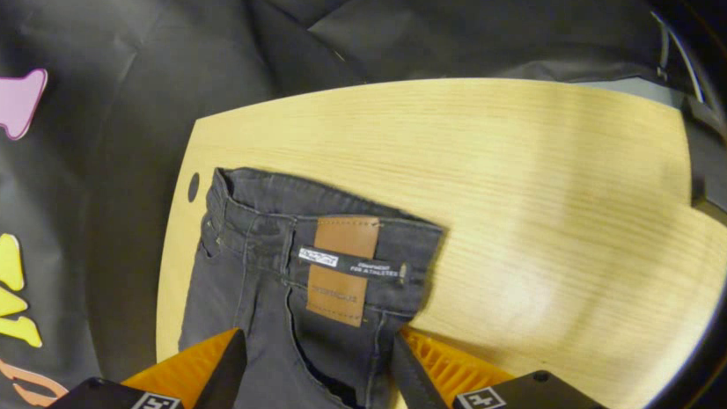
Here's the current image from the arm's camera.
<question>Tell me the distance from the viewpoint to point 136,130.</question>
<answer>Seen from the camera, point 136,130 lies at a depth of 40.1 centimeters.</answer>
<question>Is point 113,148 out past 70 centimeters from the camera? Return a boolean.</question>
<answer>False</answer>
<question>What depth would a depth sensor at the camera report for point 394,86?</question>
<answer>From where the picture was taken, point 394,86 is about 18.3 centimeters away.</answer>
<question>Camera-to-point 472,341 range?</question>
<answer>Judging by eye, point 472,341 is 12.9 centimeters from the camera.</answer>
<question>Range to point 89,225?</question>
<answer>The camera sees point 89,225 at a depth of 33.8 centimeters.</answer>
